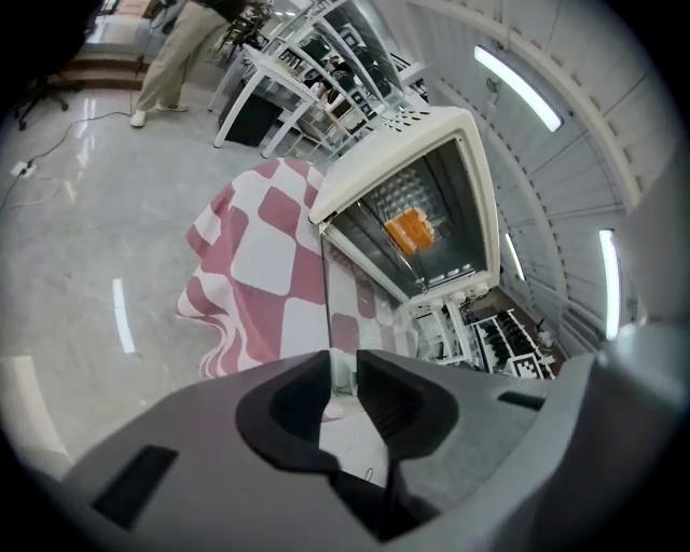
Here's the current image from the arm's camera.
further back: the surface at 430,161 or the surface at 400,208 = The surface at 400,208.
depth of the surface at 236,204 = 7in.
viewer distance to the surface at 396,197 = 18in.
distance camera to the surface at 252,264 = 6in.
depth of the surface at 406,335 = 16in.
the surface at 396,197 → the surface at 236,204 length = 17in.
